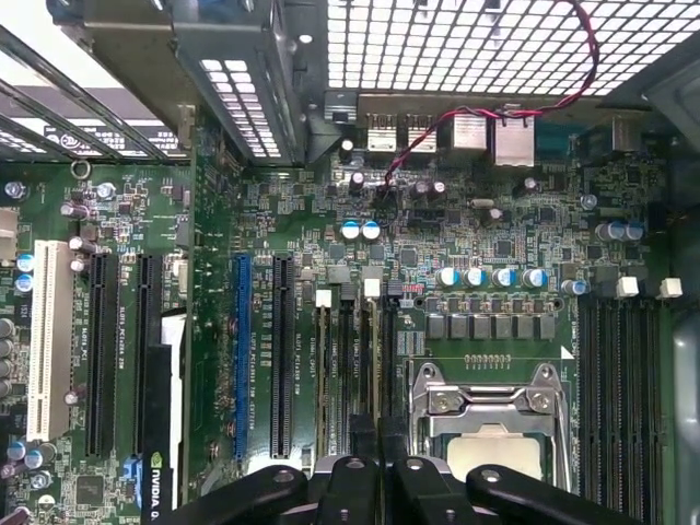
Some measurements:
depth to the spot at pixel 439,27 ... 0.13 meters
the spot at pixel 363,109 to the spot at pixel 258,60 depth separation ... 0.07 meters
the spot at pixel 58,292 depth from viewpoint ... 0.19 meters
est. distance the spot at pixel 107,424 to the spot at pixel 377,217 ... 0.15 meters
measured depth of the spot at pixel 421,395 ... 0.20 meters
